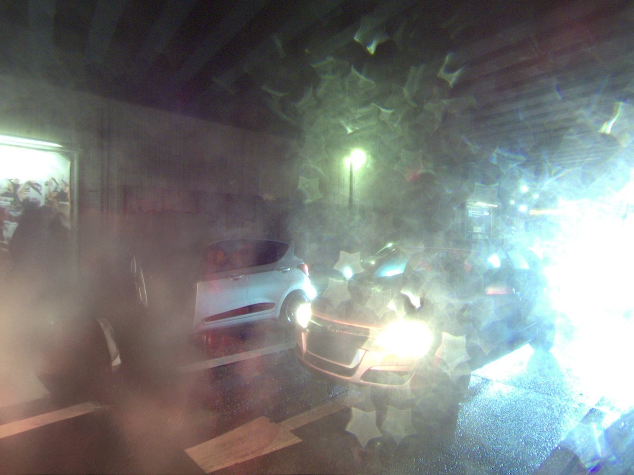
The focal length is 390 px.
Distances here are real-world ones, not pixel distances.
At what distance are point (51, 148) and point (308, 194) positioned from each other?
27.5 feet

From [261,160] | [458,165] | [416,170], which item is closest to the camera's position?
[261,160]

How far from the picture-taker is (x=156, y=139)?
35.8ft

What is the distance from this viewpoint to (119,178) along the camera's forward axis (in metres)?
10.3

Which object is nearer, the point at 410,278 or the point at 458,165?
the point at 410,278

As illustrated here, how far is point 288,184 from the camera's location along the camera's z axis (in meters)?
14.3

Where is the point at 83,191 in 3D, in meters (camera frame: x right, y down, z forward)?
(-5.85, -1.12, 9.66)

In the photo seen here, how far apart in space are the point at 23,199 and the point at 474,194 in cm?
2308

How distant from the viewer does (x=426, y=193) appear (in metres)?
20.9

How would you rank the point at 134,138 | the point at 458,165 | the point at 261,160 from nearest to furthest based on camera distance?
the point at 134,138 < the point at 261,160 < the point at 458,165

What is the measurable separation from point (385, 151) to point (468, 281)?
15327 millimetres

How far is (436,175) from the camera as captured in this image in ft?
70.7

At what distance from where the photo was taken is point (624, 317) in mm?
7570

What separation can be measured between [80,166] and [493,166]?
20647mm

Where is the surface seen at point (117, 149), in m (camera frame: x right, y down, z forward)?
(-5.29, -2.25, 10.23)

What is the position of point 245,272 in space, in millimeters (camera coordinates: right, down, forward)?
(-1054, 498, 5726)

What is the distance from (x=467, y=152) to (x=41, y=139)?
1672cm

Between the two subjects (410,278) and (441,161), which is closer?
(410,278)

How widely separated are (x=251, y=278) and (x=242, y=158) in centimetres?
793

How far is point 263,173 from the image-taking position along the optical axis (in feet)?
44.3

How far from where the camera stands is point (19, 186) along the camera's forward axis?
28.4 feet

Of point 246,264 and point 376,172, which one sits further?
point 376,172

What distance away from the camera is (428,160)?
2146 centimetres
